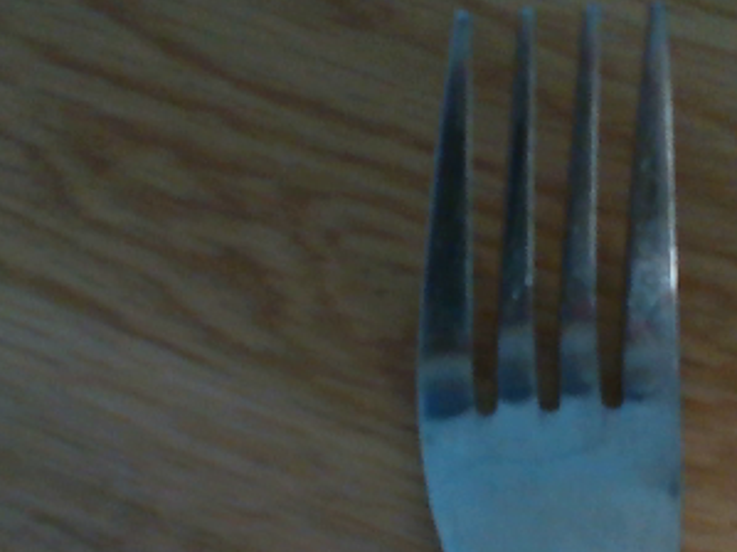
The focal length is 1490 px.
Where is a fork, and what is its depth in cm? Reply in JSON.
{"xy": [553, 499], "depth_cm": 15.7}
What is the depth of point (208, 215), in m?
0.17
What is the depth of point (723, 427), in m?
0.16
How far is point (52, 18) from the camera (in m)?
0.17
